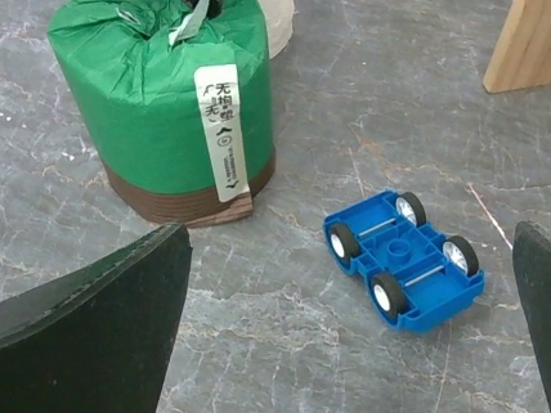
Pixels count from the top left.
If you had to nudge the mat-side green roll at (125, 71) out of the gripper's reach, which direction, right or left, in the camera frame would you nudge it? left
Between the claim that the mat-side green roll is further left than the blue toy car and the claim that the blue toy car is further left than the mat-side green roll, which is correct, the first claim or the second claim? the first claim
If the robot was trying to centre the blue toy car, did its aim overshoot to the left? yes
Suppose the gripper picks items starting from the bottom of the frame and working up. Which of the mat-side green roll or the blue toy car does it pick first? the blue toy car
With image rows numbered from the top starting at zero, is the row number of the mat-side green roll smaller than that of the blue toy car? yes
